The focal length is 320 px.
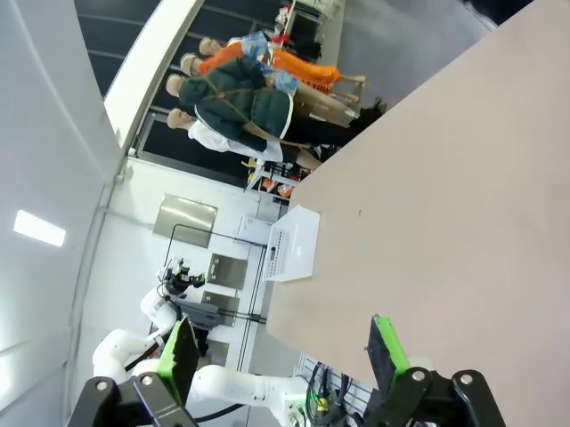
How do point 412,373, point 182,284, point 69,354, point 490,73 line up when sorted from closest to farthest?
point 412,373
point 490,73
point 182,284
point 69,354

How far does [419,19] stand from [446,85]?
227.7cm

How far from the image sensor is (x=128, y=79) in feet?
12.412

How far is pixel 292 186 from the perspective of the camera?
346.3cm

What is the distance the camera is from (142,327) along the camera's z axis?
12.201 ft

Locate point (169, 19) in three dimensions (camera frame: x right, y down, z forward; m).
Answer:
(-1.786, -3.169, 4.025)

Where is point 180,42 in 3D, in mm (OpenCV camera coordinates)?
(-1649, -2859, 4294)

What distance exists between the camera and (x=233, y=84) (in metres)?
2.013

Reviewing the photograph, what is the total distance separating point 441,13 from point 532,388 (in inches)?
98.89

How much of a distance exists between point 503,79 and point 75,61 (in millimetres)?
2588

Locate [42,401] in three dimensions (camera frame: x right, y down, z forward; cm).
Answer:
(-266.0, 191.6, 241.1)

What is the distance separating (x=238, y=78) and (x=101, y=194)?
2.626 metres

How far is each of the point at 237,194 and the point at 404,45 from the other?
2940 mm

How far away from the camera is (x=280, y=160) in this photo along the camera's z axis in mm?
2620

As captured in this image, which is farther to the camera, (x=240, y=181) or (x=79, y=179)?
(x=240, y=181)

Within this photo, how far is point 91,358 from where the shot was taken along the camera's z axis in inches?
133.94

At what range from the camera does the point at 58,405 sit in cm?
290.0

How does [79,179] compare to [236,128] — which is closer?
[236,128]

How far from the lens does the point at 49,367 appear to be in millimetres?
2645

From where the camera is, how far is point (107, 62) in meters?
3.610

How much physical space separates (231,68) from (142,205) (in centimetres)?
263.5

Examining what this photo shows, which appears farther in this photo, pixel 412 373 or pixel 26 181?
pixel 26 181

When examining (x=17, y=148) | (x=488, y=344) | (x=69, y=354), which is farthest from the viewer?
(x=69, y=354)
